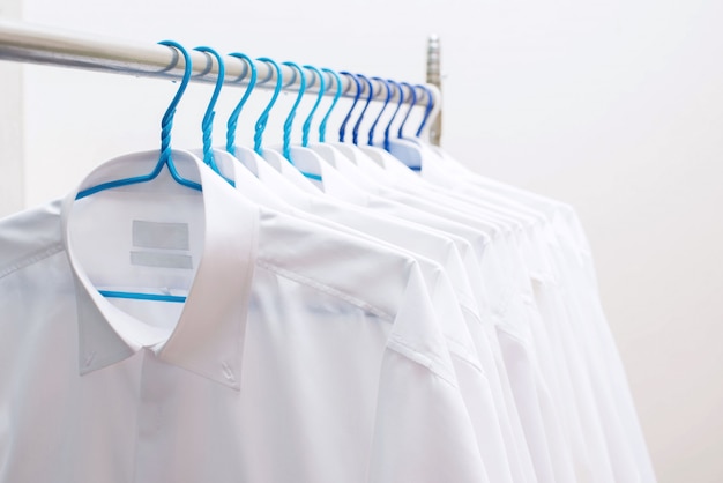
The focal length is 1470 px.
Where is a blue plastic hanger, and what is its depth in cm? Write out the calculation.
Pixel: (164, 140)
Opposite edges: (134, 184), (189, 56)
Size in the image = sqrt((189 - 134)^2 + (184 - 56)^2) = 139 px
True size ≈ 10.6 cm
Distance = focal length * true size / size in the image = 1470 * 10.6 / 139 = 112.1 cm
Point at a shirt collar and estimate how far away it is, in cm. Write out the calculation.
Pixel: (207, 292)
Opposite edges: (165, 362), (198, 158)
Size in the image = sqrt((198 - 165)^2 + (362 - 158)^2) = 207 px
True size ≈ 14.9 cm
Distance = focal length * true size / size in the image = 1470 * 14.9 / 207 = 105.8 cm
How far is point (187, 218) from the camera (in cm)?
117.6
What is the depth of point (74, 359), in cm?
112.2
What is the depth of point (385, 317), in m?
1.054
